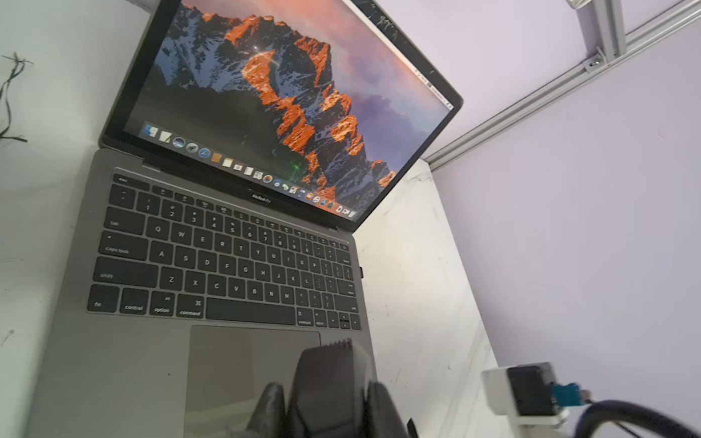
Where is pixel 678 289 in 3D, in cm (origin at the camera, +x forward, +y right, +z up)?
(57.9, 52.5, -10.6)

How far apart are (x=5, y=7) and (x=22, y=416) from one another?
0.279 metres

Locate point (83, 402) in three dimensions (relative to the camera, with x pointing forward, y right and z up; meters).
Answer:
(0.192, -0.159, -0.102)

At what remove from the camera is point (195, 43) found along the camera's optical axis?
0.771 ft

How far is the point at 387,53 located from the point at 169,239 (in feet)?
0.800

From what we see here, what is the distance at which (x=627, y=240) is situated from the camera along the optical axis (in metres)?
0.626

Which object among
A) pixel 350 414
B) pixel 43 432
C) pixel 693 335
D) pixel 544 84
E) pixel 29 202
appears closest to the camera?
pixel 350 414

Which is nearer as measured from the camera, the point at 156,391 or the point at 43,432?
the point at 43,432

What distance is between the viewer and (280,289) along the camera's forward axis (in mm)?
332

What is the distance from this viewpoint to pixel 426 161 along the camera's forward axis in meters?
0.875

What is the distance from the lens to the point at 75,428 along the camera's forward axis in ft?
0.609

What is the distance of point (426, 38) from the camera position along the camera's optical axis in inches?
20.88

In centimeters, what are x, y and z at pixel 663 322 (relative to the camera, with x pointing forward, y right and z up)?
(58.6, 50.6, -15.8)

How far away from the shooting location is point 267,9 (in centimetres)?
24.2

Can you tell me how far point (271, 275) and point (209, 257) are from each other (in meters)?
0.067

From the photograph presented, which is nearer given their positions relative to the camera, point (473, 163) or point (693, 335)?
point (693, 335)

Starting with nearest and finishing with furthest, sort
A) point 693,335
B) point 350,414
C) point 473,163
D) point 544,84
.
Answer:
point 350,414
point 693,335
point 544,84
point 473,163

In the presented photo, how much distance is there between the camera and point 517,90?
2.344 feet

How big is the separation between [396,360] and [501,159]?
52.4cm

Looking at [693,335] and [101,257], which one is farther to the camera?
[693,335]

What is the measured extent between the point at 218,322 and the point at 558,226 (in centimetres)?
67.0

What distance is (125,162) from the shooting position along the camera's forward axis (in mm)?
261

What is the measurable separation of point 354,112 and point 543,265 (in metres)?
0.560
